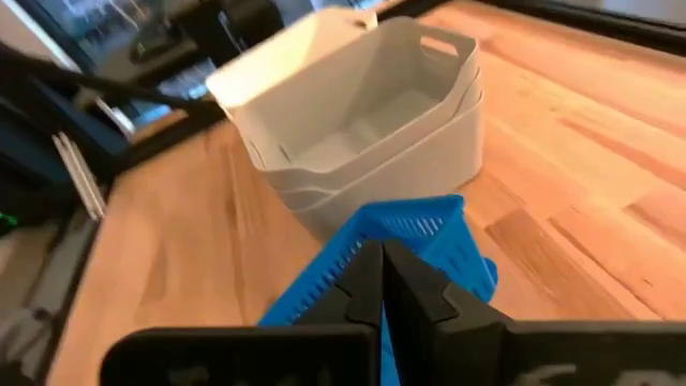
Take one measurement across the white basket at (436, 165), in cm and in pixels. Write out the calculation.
Real size ~ 16.8 cm
Edges: (314, 235), (482, 134)
Size in the image = sqrt((482 - 314)**2 + (235 - 134)**2) = 196 px
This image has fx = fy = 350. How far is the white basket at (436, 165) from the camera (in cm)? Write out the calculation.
Distance = focal length * real size / size in the image = 350 * 16.8 / 196 = 30.0 cm
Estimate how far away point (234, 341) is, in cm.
3.5
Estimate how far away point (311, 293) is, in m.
0.223
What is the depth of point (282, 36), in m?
0.444
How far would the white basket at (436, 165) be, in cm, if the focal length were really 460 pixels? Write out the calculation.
Distance = focal length * real size / size in the image = 460 * 16.8 / 196 = 39.4 cm
